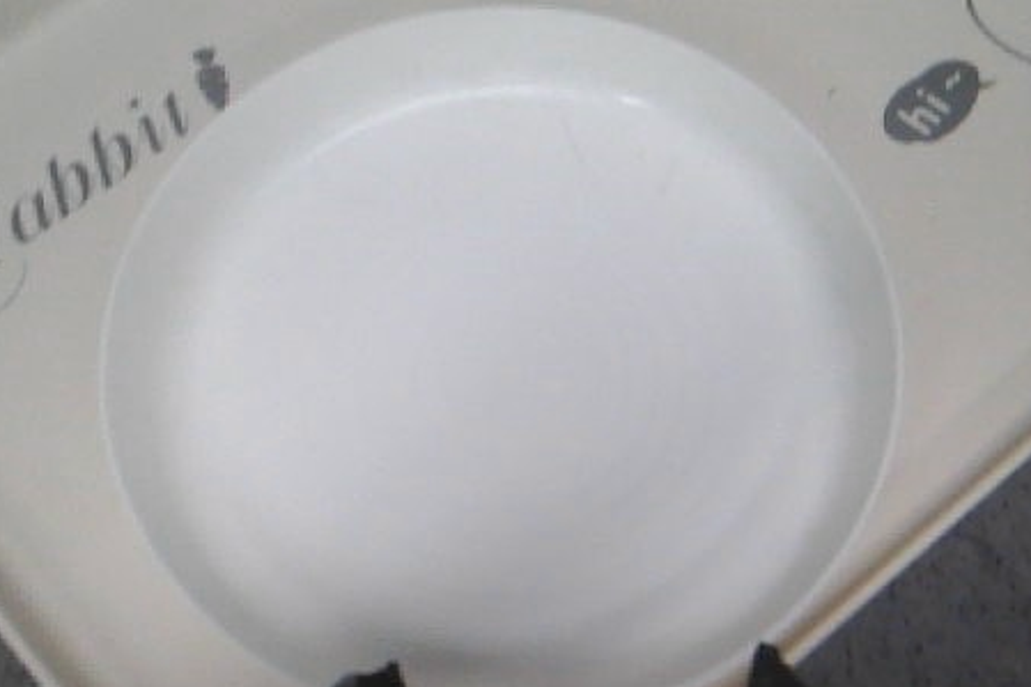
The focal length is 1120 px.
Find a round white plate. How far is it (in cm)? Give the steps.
Position in the image: (499, 329)
Endpoints: (131, 243), (873, 486)
Span in the image = √((873 - 131)² + (486 - 243)²) = 781 px
Real span ≈ 18.1 cm
Distance from the camera = focal length · real span / span in the image = 1120 · 18.1 / 781 = 26.0 cm
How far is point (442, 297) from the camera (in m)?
0.279
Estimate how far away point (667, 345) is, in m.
0.275
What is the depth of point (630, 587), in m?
0.259
